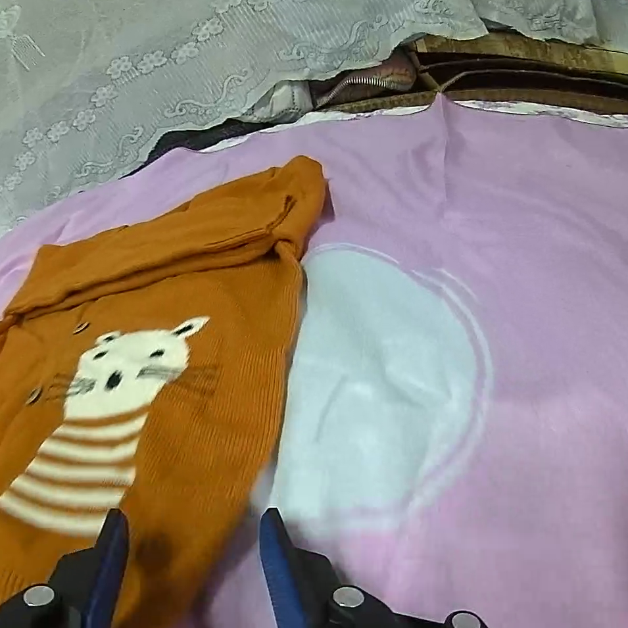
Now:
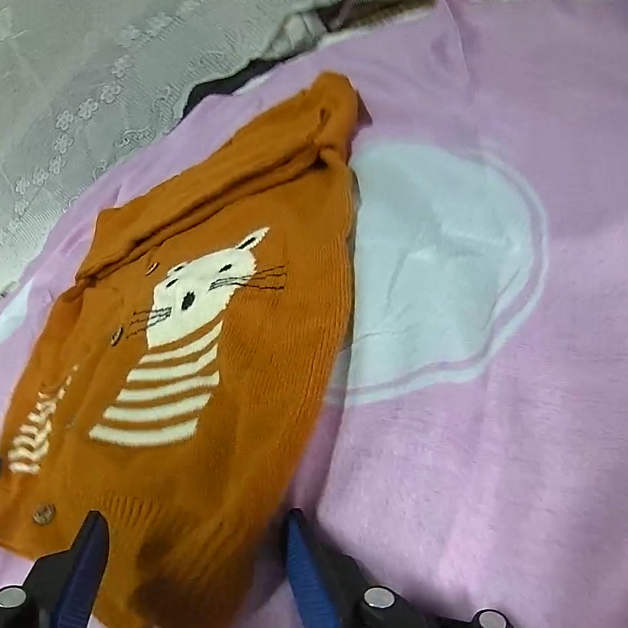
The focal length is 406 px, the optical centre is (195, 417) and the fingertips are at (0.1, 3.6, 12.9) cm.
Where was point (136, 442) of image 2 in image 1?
[42, 524]
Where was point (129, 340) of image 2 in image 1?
[47, 405]
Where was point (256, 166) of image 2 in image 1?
[208, 244]
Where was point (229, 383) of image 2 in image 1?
[145, 488]
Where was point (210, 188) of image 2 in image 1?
[155, 255]
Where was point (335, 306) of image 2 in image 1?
[263, 430]
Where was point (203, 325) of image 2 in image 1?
[126, 412]
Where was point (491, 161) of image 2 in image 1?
[449, 294]
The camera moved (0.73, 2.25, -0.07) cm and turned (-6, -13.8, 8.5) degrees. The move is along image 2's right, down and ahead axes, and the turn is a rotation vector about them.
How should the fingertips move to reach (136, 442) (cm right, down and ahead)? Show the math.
In image 1: (42, 524)
Lens distortion: too large to triangulate
Depth by eye ≈ 17.0 cm
Right of the camera = (x - centre x) × depth / focal length = (136 - 195) × 17.0 / 406 = -2.5 cm
Down from the camera = (y - centre y) × depth / focal length = (442 - 417) × 17.0 / 406 = 1.0 cm
Offset = (right, down, depth) - fingertips = (-2.5, 1.0, 17.0) - (0.1, 3.6, 12.9) = (-2.6, -2.6, 4.1) cm
Between the fingers? no
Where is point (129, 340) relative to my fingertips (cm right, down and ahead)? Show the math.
In image 1: (47, 405)
Lens distortion: small
Corrected for the turn = (47, 405) rotated by (6, 13.8, -8.5) degrees = (147, 378)
Parallax in y = 378 - 340 = 38 px
Pixels from centre = 378 - 417 = -39 px
Depth = (focal length × move down - pixels from centre × move ahead) / parallax = (406 × 2.25 - (-39) × (-0.07)) / 38 = (913.5 - 2.73) / 38 = 910.77 / 38 = 24.0 cm
Right of the camera = (x - centre x) × depth / focal length = (129 - 195) × 24.0 / 406 = -3.9 cm
Down from the camera = (y - centre y) × depth / focal length = (340 - 417) × 24.0 / 406 = -4.6 cm
Offset = (right, down, depth) - fingertips = (-3.9, -4.6, 24.0) - (0.1, 3.6, 12.9) = (-4.0, -8.2, 11.1) cm
Between the fingers? no
